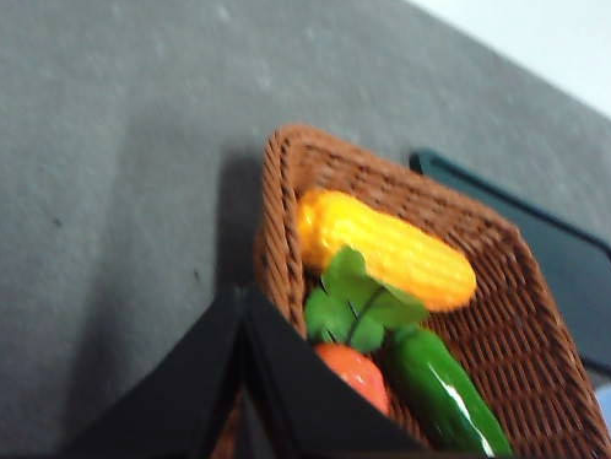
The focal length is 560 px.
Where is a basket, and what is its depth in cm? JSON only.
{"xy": [509, 339], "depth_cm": 32.9}
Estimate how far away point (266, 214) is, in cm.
25.8
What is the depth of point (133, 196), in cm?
30.2
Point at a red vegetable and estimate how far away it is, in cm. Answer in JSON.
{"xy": [344, 360], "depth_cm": 23.8}
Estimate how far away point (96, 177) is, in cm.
29.8
